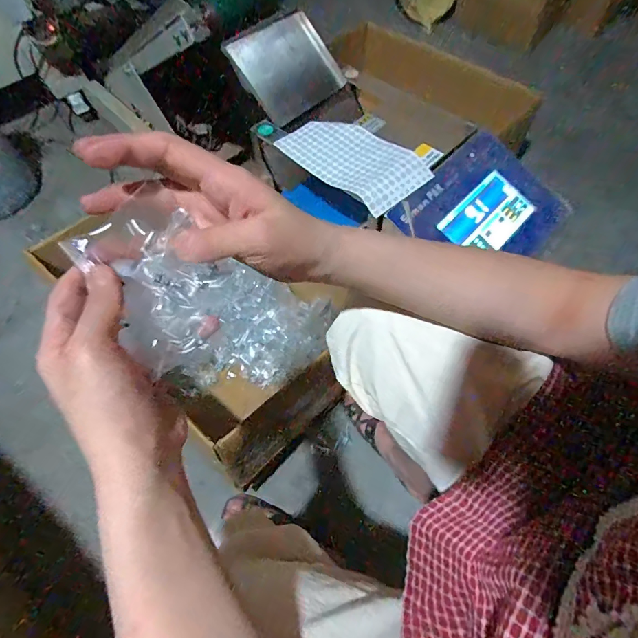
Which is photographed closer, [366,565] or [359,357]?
[359,357]

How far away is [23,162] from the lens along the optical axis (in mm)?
1130

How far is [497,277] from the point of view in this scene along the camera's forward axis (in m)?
0.338

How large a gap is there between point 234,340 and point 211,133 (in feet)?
1.989

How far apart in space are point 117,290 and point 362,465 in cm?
60.7

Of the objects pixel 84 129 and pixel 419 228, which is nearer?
pixel 419 228

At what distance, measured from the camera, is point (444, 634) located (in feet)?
1.034

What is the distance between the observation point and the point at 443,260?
330 mm

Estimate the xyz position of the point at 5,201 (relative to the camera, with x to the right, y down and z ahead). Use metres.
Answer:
(-0.876, -0.329, 1.094)

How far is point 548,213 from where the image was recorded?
24.02 inches

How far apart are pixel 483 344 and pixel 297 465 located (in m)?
0.493

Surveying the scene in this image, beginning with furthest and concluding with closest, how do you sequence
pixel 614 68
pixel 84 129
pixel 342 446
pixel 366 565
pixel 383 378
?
pixel 84 129
pixel 342 446
pixel 366 565
pixel 614 68
pixel 383 378

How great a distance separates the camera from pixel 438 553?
0.369 meters

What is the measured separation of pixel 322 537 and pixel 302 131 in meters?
0.688

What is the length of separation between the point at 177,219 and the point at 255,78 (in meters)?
0.510

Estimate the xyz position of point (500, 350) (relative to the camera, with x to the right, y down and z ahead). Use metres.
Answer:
(0.166, 0.028, 0.361)

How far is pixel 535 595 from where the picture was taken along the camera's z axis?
0.291 m

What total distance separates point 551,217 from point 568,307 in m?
0.351

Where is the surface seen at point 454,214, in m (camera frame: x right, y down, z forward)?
(0.195, -0.151, 0.568)

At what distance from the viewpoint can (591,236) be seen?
24.16 inches

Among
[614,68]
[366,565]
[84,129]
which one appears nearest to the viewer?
[614,68]

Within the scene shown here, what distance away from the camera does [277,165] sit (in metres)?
0.700

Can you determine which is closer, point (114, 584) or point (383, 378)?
point (114, 584)
